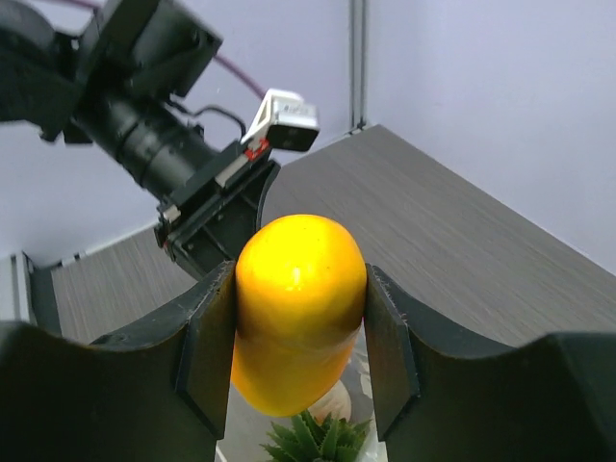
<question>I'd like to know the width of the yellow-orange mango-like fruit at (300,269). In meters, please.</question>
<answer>My estimate is 0.044 m.</answer>
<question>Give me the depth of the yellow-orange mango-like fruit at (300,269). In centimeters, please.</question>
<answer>Estimated at 12.1 cm.</answer>
